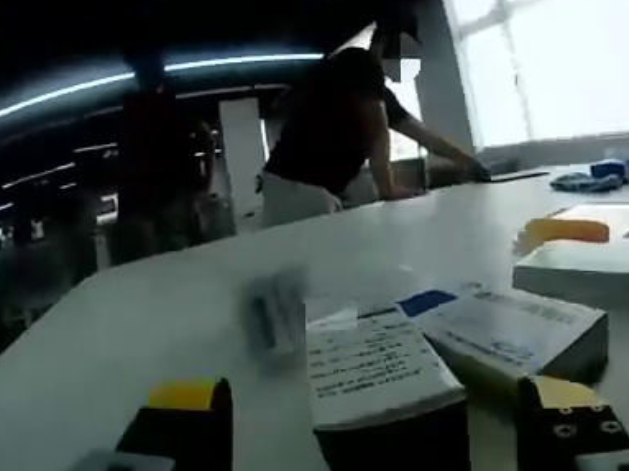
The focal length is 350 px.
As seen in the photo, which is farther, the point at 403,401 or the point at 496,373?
the point at 496,373

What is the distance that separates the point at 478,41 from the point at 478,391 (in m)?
3.324

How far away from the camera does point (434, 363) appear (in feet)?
0.376

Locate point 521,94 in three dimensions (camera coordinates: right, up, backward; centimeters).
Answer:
(167.0, 117.9, -232.1)

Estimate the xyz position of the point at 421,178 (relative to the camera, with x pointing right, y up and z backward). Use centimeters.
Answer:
(63.0, 34.3, -197.7)

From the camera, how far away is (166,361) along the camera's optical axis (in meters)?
0.278

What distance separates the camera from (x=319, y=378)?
12.4 cm

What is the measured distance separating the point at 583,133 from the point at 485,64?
114.8 centimetres

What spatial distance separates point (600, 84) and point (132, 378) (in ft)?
9.143

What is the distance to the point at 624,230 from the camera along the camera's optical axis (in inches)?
10.57

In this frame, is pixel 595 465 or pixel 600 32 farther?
pixel 600 32

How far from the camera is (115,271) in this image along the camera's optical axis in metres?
0.858

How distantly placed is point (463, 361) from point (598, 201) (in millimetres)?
661

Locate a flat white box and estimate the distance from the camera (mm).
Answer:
(593, 269), 192 mm

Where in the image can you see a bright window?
(559, 36)

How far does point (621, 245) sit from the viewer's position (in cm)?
21.6

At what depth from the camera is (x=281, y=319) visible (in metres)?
0.240

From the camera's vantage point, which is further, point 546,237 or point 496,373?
point 546,237

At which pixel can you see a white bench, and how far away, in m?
(107, 330), 0.386 m

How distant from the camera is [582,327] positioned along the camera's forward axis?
131mm
